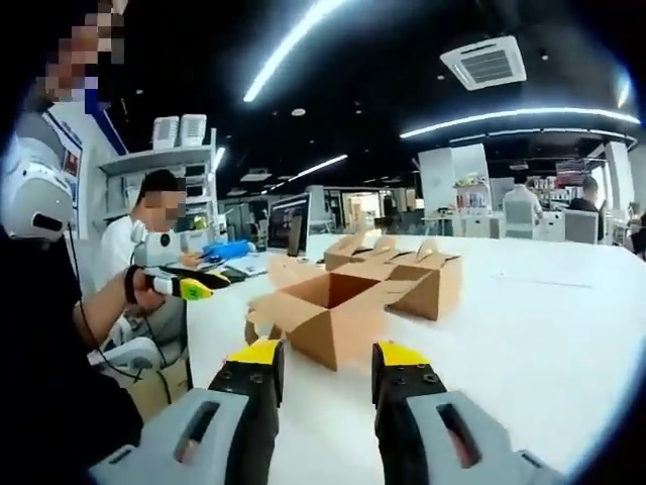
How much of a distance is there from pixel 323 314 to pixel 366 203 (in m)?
5.31

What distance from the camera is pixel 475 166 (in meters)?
3.10

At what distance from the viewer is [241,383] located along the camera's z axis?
0.06 meters

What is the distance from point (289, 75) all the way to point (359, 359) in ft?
9.64

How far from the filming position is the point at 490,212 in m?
2.92

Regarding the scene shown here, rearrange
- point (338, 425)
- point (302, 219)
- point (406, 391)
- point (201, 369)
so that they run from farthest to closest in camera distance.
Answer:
point (302, 219) → point (201, 369) → point (338, 425) → point (406, 391)

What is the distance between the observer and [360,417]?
140mm

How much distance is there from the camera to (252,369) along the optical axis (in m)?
0.07

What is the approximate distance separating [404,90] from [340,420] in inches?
135.69

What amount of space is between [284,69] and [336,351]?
2.84m

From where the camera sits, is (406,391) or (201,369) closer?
(406,391)

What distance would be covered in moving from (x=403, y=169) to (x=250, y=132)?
3828 millimetres

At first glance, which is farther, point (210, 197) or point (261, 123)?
point (261, 123)

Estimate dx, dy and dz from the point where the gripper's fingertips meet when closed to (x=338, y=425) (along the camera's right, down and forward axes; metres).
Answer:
(-0.002, 0.101, 0.006)

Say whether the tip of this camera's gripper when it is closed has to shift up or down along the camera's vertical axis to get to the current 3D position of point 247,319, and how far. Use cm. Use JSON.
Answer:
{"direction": "down", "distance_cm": 2.3}

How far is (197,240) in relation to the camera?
194.1 centimetres

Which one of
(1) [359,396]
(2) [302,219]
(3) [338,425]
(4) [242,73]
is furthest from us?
(4) [242,73]

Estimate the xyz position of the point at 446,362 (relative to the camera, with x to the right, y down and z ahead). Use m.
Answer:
(0.135, 0.134, 0.187)

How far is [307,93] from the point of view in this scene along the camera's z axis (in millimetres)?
2496

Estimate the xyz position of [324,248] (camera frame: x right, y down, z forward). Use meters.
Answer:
(-0.017, 0.020, 1.065)

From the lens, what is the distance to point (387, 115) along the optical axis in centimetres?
321.9

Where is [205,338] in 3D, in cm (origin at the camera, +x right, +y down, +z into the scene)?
(-20.3, 15.7, 28.5)

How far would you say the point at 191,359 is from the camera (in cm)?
22.6

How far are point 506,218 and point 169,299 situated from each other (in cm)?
308.8

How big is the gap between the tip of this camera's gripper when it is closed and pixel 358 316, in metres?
0.10

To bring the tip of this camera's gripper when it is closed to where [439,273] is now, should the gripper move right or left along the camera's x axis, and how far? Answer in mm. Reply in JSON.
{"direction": "right", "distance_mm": 145}

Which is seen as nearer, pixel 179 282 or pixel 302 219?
pixel 179 282
